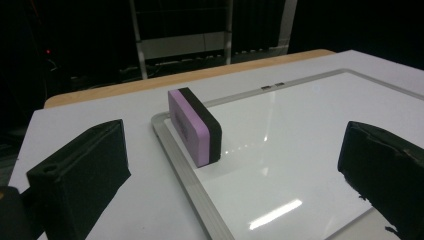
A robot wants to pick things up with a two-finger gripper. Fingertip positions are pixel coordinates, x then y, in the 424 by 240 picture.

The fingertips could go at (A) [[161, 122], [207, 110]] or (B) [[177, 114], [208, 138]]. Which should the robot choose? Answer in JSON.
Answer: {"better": "A", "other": "too_narrow"}

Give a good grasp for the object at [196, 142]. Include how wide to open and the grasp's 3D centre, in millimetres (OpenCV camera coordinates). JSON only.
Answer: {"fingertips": [[164, 137], [226, 126]], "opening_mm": 75, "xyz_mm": [-19, 14, 262]}

